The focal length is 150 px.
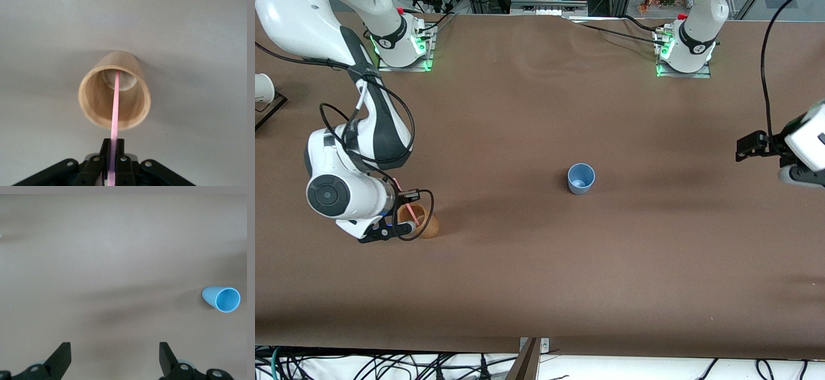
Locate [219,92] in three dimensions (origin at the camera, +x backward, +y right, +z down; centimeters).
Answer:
(-29.9, 19.2, -0.2)

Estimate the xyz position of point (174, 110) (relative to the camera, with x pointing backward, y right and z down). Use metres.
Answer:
(-0.316, 0.105, 0.037)

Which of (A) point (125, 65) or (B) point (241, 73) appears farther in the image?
(B) point (241, 73)

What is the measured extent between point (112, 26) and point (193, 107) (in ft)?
0.750

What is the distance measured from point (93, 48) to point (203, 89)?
0.227 metres

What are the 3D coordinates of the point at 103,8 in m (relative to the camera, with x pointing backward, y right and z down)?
(-0.243, -0.035, -0.139)

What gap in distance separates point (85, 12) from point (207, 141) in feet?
1.221

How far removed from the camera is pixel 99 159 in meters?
0.117

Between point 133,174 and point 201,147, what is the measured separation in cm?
32.5

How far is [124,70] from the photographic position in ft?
0.506

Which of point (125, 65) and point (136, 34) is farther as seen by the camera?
point (136, 34)

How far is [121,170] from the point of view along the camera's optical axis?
0.101 meters

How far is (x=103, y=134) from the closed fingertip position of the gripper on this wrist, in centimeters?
18.7

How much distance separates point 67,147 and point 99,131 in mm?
95

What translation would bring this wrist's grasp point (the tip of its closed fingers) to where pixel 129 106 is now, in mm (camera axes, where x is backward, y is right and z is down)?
(-58, 18, -40)

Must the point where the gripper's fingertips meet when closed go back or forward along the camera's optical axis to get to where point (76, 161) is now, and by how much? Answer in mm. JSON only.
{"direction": "back", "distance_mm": 49}

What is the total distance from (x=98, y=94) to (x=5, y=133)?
28.9 cm

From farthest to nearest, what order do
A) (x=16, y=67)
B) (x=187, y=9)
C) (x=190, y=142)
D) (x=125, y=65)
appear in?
1. (x=190, y=142)
2. (x=16, y=67)
3. (x=187, y=9)
4. (x=125, y=65)

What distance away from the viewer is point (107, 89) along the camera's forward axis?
257 mm

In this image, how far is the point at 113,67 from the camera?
154 millimetres

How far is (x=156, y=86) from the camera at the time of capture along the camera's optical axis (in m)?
0.296

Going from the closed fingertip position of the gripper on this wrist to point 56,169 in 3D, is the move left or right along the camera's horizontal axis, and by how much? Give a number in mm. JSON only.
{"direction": "left", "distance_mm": 36}

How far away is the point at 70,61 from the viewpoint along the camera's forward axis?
278 mm

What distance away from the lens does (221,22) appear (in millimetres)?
249

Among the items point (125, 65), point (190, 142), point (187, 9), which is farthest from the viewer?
point (190, 142)

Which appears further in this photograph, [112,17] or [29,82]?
[29,82]

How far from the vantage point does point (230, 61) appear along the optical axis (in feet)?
0.900
